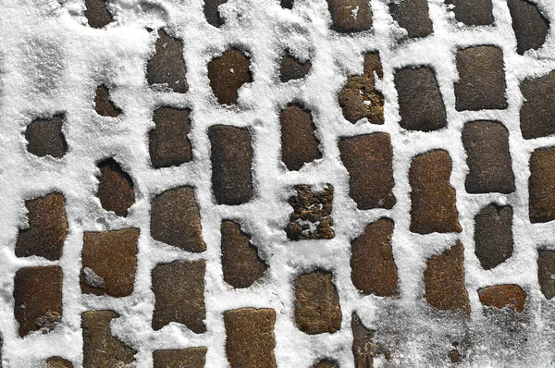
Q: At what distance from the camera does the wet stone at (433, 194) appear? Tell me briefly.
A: 1.51 metres or so.
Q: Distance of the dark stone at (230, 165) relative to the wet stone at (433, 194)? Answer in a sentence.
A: That's roughly 0.38 metres.
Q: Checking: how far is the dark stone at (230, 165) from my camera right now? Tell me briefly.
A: Somewhere near 1.50 metres.
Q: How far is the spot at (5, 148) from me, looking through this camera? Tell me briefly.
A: Roughly 1.49 metres.
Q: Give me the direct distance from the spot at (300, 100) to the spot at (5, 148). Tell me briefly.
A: About 0.55 metres apart.
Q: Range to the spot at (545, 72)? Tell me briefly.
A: 1.53 metres.
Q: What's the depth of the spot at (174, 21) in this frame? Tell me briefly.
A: 1.52 metres.
